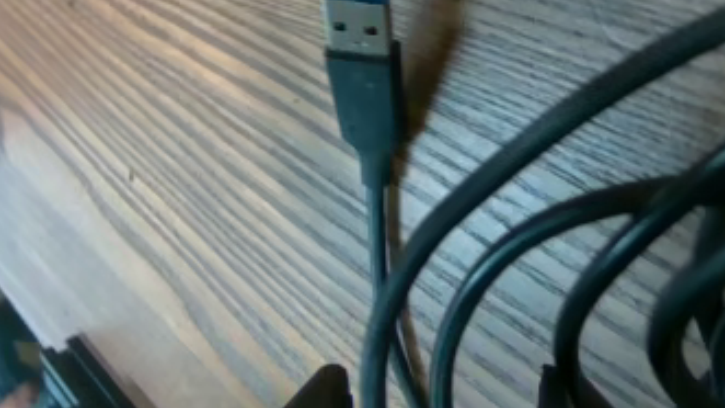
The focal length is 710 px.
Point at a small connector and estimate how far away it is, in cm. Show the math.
Pixel: (364, 51)
Edge pixels: (332, 90), (402, 84)
Size in the image = sqrt((402 - 332)^2 + (90 - 84)^2) = 70 px
Real size: about 1.4 cm
Depth = focal length * real size / size in the image = 710 * 1.4 / 70 = 14.2 cm
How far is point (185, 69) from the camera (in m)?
0.218
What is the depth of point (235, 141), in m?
0.208
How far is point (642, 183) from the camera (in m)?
0.116
